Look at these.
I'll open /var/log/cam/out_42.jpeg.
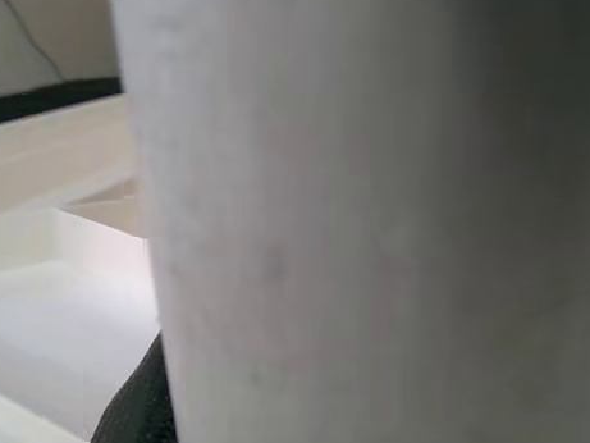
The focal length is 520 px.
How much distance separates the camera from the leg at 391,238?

It's roughly 1.9 inches from the lens.

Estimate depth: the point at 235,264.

I'd estimate 2.1 inches.

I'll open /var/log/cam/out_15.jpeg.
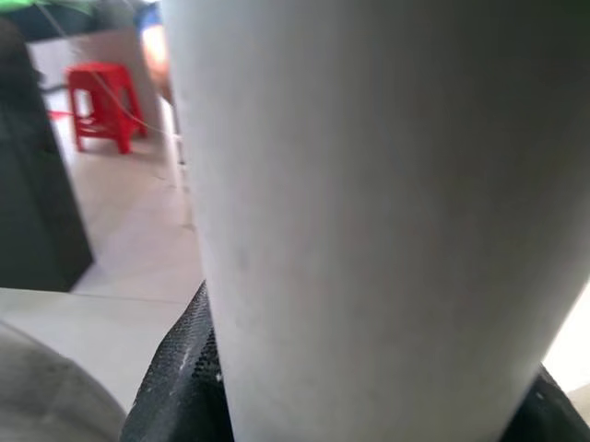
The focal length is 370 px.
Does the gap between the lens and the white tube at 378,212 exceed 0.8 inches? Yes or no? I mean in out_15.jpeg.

Yes.

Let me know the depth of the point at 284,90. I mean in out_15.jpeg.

1.7 inches from the camera.

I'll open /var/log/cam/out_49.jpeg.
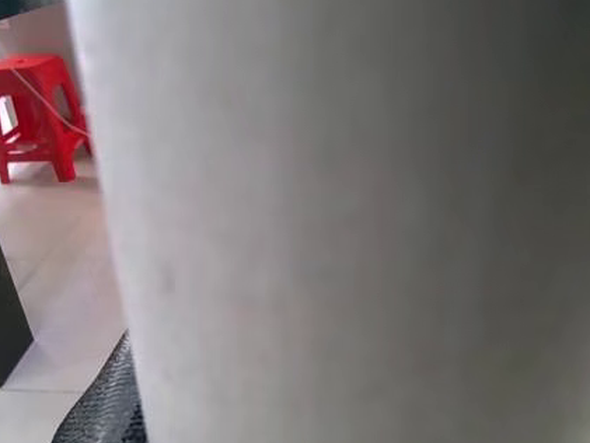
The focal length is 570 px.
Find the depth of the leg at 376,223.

Roughly 1.9 inches.

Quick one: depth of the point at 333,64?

1.7 inches from the camera.

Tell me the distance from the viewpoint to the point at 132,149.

Somewhere near 2.0 inches.

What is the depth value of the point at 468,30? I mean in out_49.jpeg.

Estimated at 1.6 inches.

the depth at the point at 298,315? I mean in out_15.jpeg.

Roughly 2.2 inches.

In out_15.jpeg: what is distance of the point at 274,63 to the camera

Around 1.7 inches.

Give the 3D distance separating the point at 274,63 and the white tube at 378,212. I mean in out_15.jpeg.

The distance is about 0.9 inches.

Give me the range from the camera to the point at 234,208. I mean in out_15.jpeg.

The depth is 2.1 inches.

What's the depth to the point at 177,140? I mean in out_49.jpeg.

The camera is 1.9 inches from the point at 177,140.

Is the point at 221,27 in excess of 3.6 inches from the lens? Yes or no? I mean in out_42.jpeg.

No.

